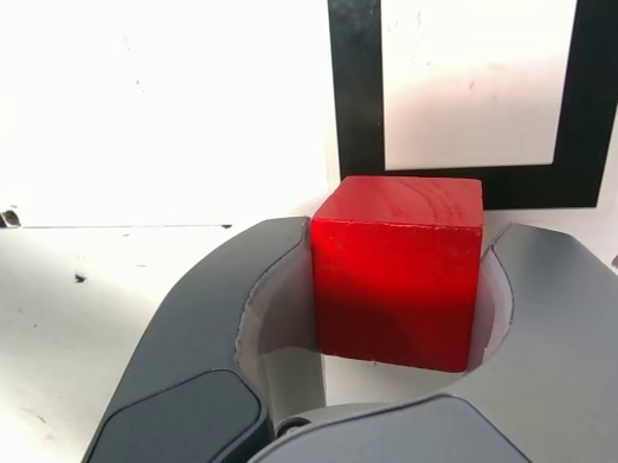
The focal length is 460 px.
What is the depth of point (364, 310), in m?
0.116
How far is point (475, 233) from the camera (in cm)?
10.1
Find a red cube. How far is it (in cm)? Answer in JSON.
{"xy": [394, 239], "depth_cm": 10.7}
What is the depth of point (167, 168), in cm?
19.8
